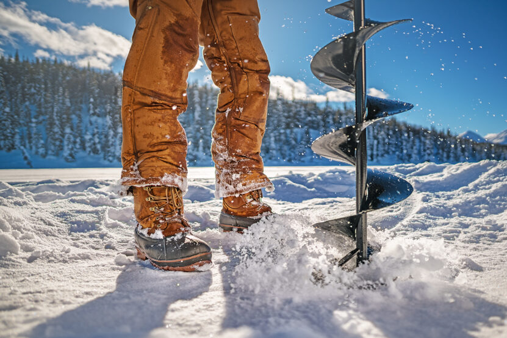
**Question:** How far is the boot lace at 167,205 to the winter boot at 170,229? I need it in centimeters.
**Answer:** 7.1 cm

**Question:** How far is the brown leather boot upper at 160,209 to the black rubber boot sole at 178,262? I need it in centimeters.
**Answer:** 16.7 cm

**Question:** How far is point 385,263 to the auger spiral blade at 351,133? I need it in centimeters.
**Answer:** 29.7 cm

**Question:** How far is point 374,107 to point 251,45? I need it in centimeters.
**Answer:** 58.8 cm

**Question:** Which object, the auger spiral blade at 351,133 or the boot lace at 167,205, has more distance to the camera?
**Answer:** the boot lace

